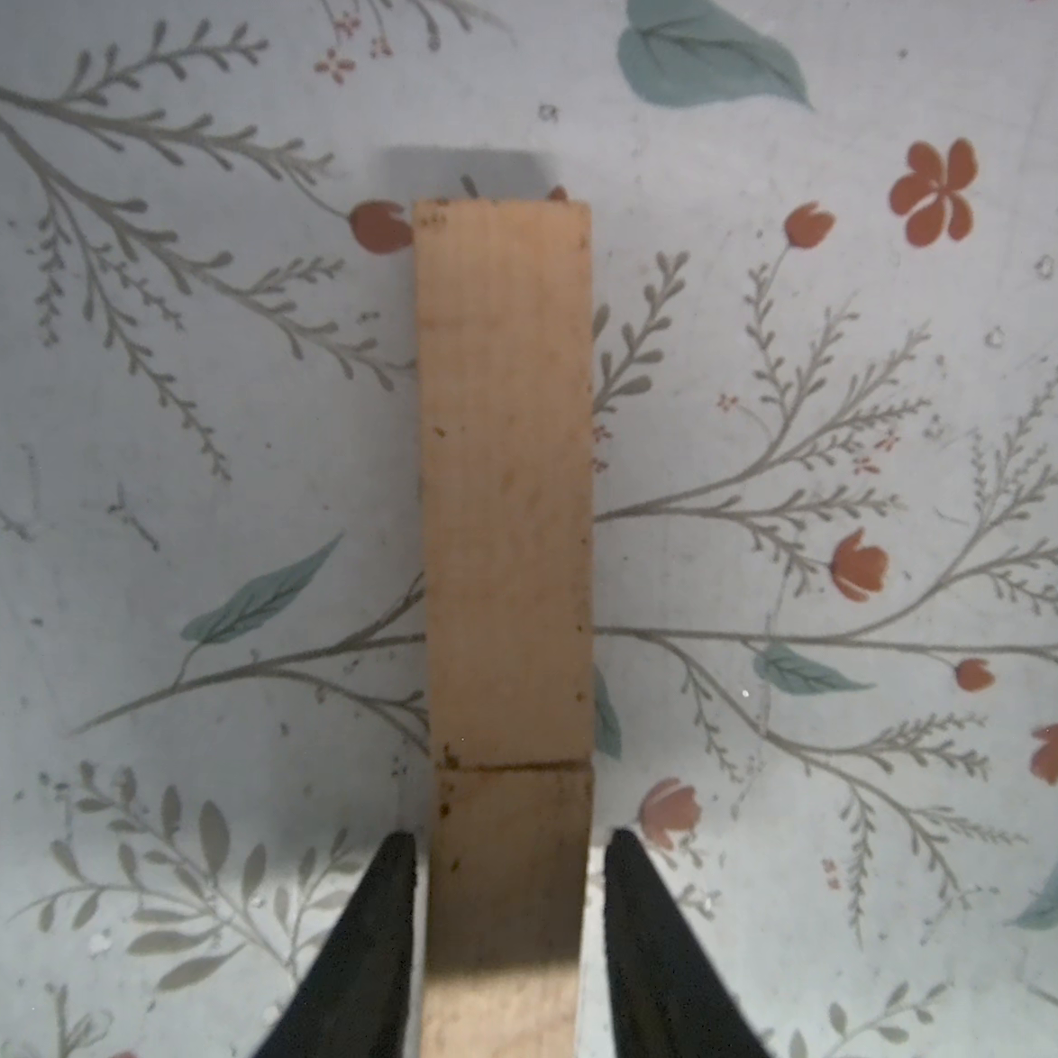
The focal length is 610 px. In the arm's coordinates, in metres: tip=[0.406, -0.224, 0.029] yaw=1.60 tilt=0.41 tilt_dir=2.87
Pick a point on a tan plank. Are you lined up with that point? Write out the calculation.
Tan plank: pixel (533, 481)
Spot straight below the gripper: (506, 861)
Gap right in the image ≈ 0.003 m
Gap up in the image ≈ 0.056 m
Image right, in the arm's axes = (cos(yaw), sin(yaw)) = (cos(1.60), sin(1.60)) = (-0.029, 1.000)
Image up, in the arm's axes = (-sin(yaw), cos(yaw)) = (-1.000, -0.029)
Move = gap right · image right + gap up · image up = 0.003 · (-0.029, 1.000) + 0.056 · (-1.000, -0.029) = (-0.056, 0.001) m
Goal = tip + move = (0.406, -0.224) + (-0.056, 0.001) = (0.350, -0.223) m
Distance to move = √((-0.056)² + 0.001²) = 0.056 m
Lined up (within 0.02 m)? 0.056 ≥ 0.02, so no
